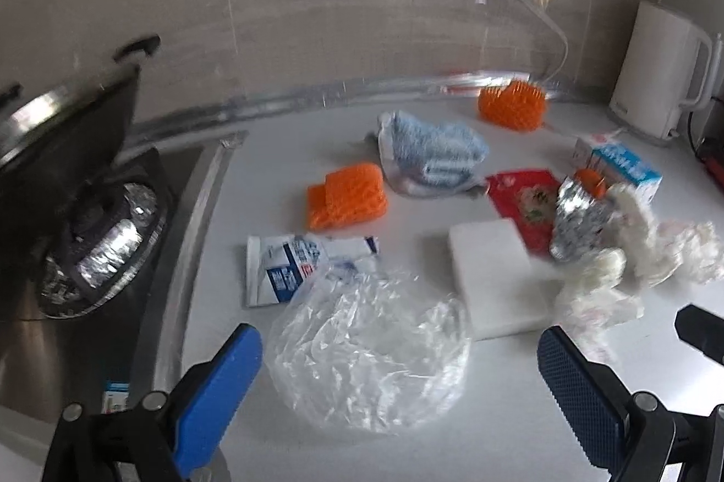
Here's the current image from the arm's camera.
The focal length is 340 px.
width of the blue cloth @ (x=432, y=151)?
11.1 centimetres

How much distance lies between the blue cloth @ (x=432, y=151) and the blue-white packet @ (x=295, y=266), point to point?
18.2 centimetres

Give me the depth of the blue-white packet @ (x=295, y=266).
26.0 centimetres

